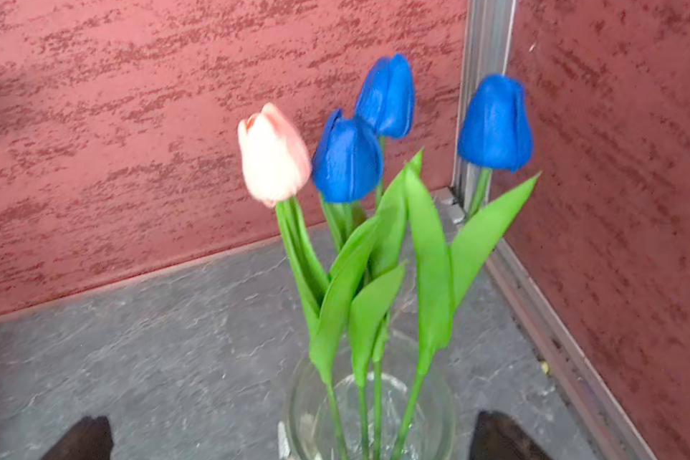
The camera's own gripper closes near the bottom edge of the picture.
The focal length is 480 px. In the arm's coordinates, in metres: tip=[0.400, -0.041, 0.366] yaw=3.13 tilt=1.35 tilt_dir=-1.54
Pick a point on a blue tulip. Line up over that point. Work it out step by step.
Blue tulip: at (347, 160)
Where the gripper would land: below the picture
Gap right in the picture ≈ 0.019 m
Gap up in the picture ≈ 0.149 m
Picture right, in the arm's axes = (cos(yaw), sin(yaw)) = (cos(3.13), sin(3.13)) = (-1.000, 0.012)
Picture up, in the arm's axes = (-sin(yaw), cos(yaw)) = (-0.012, -1.000)
Move = gap right × picture right + gap up × picture up = 0.019 × (-1.000, 0.012) + 0.149 × (-0.012, -1.000) = (-0.021, -0.149) m
Target = tip + move = (0.400, -0.041) + (-0.021, -0.149) = (0.379, -0.190) m
Distance to move = √((-0.021)² + (-0.149)²) = 0.150 m
Lined up to begin with (within 0.02 m)? 0.150 ≥ 0.02, so no
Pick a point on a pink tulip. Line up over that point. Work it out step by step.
Pink tulip: at (276, 166)
Where the gripper would land: below the picture
Gap right in the picture ≈ -0.015 m
Gap up in the picture ≈ 0.140 m
Picture right, in the arm's axes = (cos(yaw), sin(yaw)) = (cos(3.13), sin(3.13)) = (-1.000, 0.012)
Picture up, in the arm's axes = (-sin(yaw), cos(yaw)) = (-0.012, -1.000)
Move = gap right × picture right + gap up × picture up = -0.015 × (-1.000, 0.012) + 0.140 × (-0.012, -1.000) = (0.013, -0.140) m
Target = tip + move = (0.400, -0.041) + (0.013, -0.140) = (0.413, -0.181) m
Distance to move = √(0.013² + (-0.140)²) = 0.141 m
Lined up to begin with (within 0.02 m)? 0.141 ≥ 0.02, so no
